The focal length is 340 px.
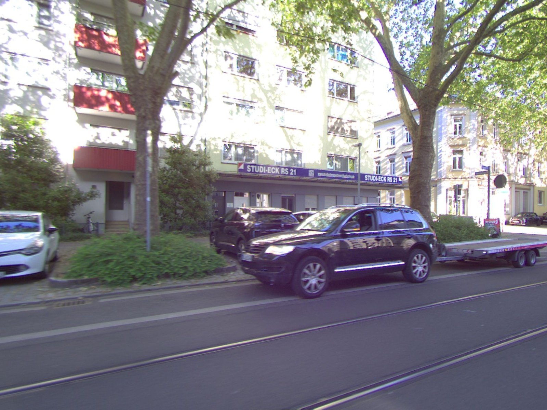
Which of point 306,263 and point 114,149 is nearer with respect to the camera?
point 306,263

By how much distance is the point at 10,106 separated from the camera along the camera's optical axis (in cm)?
1667

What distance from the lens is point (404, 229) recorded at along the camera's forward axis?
7229 mm

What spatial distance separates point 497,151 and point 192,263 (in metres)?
39.5

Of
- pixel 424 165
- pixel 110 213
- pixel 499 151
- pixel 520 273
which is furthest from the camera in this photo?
pixel 499 151

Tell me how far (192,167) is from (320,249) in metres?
12.9

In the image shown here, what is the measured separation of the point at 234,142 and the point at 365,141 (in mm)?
11372

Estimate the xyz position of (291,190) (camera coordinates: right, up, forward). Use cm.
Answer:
(130, 95, 2377)

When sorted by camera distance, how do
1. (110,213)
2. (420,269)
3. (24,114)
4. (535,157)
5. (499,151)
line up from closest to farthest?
1. (420,269)
2. (24,114)
3. (110,213)
4. (499,151)
5. (535,157)

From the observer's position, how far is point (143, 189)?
7958mm

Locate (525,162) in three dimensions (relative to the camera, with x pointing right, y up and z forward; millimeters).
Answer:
(30553, 5020, 39159)

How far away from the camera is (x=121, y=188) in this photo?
20481 millimetres

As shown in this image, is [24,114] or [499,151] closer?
[24,114]

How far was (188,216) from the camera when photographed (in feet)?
57.4

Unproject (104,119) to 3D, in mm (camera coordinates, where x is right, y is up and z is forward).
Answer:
(-8957, 4365, 18448)

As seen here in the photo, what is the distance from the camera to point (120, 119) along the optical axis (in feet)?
61.8

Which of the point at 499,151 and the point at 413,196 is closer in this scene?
the point at 413,196

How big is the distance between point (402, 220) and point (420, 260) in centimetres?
99

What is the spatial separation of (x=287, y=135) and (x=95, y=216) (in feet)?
42.0

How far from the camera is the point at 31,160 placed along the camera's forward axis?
15.8 metres

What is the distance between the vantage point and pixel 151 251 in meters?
7.98

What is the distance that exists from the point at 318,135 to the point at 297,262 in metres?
20.3

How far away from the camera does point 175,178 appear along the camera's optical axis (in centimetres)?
1717
